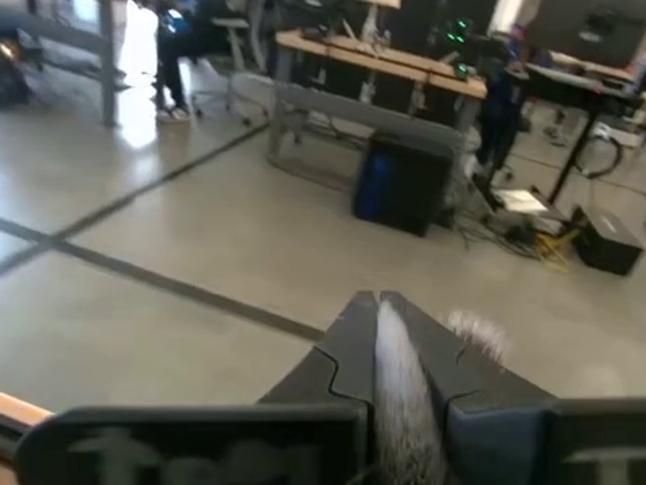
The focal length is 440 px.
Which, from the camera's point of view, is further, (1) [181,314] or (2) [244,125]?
(2) [244,125]

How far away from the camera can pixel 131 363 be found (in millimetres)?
1414

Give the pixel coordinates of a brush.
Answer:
(396, 384)

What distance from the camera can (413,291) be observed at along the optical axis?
2026mm

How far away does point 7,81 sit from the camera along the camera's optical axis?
2.810 metres

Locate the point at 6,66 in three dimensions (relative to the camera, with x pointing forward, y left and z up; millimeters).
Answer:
(2779, 1968, 1093)

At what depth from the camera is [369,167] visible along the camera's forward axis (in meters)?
2.377

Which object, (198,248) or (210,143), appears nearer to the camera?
(198,248)

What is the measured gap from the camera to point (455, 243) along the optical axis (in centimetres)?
250.2

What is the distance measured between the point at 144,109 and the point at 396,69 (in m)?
1.979

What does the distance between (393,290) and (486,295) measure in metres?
0.488

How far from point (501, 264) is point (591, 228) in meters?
0.764

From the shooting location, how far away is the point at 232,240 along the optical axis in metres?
2.095

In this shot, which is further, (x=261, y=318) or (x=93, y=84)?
(x=93, y=84)

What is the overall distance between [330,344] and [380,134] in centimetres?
241.2

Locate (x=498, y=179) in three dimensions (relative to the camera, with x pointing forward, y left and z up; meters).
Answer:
(3.324, -1.364, 0.486)

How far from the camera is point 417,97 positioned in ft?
8.297

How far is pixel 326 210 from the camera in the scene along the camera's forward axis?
8.312 ft
